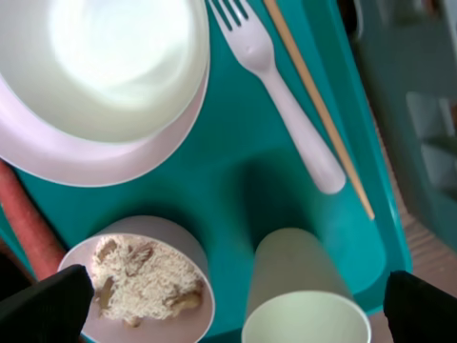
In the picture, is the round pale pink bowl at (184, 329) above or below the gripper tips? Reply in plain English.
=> In the picture, the round pale pink bowl at (184, 329) is below the gripper tips.
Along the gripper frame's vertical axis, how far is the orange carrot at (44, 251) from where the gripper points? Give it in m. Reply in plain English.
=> Go 0.094 m down.
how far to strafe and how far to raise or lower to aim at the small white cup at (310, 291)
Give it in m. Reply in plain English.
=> Approximately 0.041 m right and 0.063 m down.
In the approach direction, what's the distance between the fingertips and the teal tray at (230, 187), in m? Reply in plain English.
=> Approx. 0.143 m.
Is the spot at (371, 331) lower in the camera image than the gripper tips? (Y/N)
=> Y.
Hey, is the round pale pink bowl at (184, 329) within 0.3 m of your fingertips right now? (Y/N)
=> Y
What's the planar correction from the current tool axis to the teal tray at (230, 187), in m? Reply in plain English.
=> Shift 0.006 m left and 0.045 m down.
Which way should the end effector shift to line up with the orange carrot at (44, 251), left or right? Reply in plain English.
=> Easy: left.
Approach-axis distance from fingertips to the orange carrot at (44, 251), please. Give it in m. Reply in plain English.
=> Still 0.124 m.
